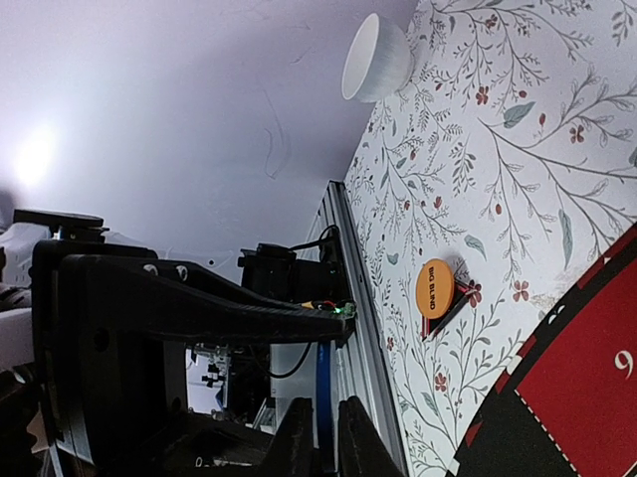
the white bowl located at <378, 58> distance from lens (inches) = 13.2
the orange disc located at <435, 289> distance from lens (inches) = 10.1
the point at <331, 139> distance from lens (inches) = 23.2
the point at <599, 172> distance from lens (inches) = 5.5
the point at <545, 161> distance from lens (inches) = 7.0
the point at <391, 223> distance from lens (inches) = 14.9
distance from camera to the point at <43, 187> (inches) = 22.9
